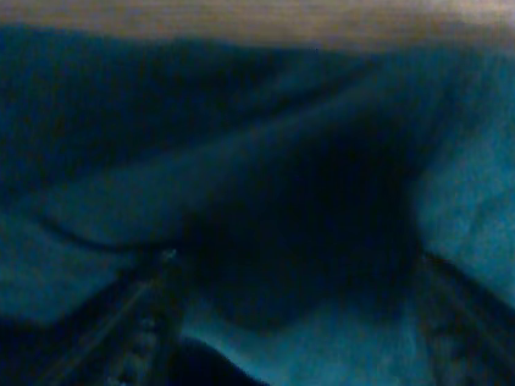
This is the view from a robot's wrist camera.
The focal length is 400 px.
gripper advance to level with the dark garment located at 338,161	19 mm
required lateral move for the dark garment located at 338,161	right
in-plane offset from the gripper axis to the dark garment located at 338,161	right: 11 mm, up: 30 mm
